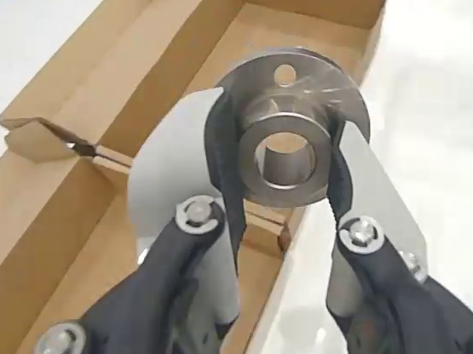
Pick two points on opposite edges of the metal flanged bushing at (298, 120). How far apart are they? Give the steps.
True span ≈ 4.8 cm
Edges: (282, 49), (316, 200)
Span in the image = √((316 - 282)² + (200 - 49)²) = 155 px
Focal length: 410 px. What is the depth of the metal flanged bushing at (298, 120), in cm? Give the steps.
Depth = focal length · true span / span in the image = 410 · 4.8 / 155 = 12.7 cm
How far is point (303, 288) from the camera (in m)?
0.38
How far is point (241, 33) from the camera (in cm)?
56.6
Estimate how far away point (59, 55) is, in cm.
61.3
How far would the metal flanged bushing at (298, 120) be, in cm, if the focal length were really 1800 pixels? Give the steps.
Depth = focal length · true span / span in the image = 1800 · 4.8 / 155 = 55.7 cm
